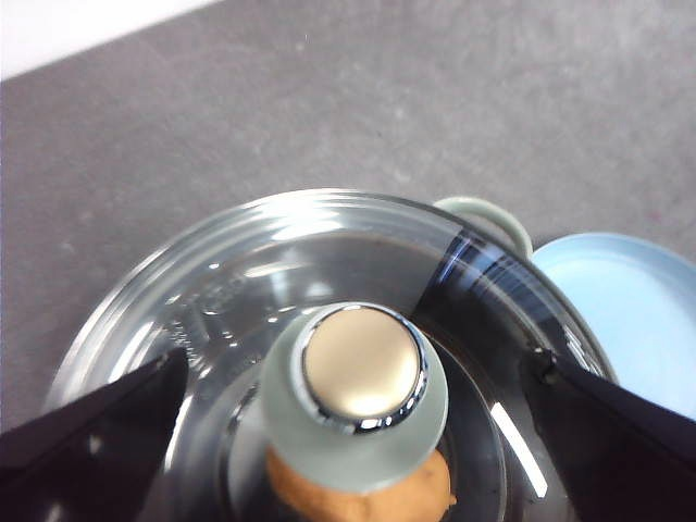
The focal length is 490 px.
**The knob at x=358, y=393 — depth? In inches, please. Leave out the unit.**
6.4

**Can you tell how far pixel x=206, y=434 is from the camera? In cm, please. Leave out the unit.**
28.0

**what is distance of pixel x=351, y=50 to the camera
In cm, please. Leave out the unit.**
56.7

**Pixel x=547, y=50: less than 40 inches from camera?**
Yes.

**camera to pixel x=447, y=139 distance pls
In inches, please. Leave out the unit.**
19.7

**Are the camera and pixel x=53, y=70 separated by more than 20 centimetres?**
Yes.

